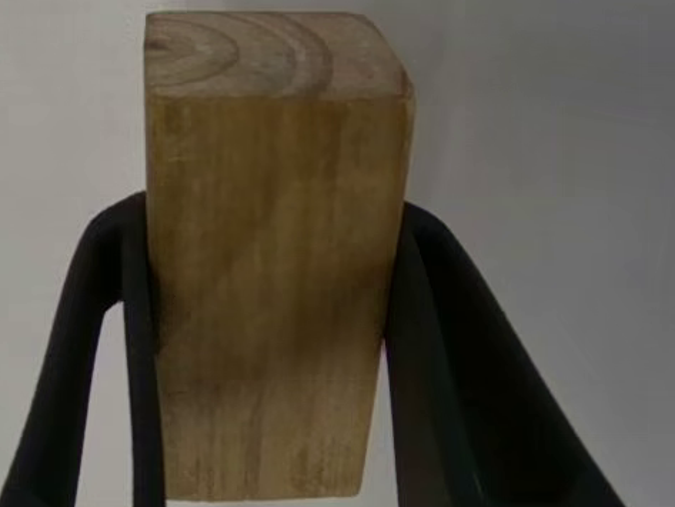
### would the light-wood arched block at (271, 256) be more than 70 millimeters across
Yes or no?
no

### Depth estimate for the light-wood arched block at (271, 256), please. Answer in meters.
0.108 meters

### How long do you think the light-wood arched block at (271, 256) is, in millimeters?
65 millimeters

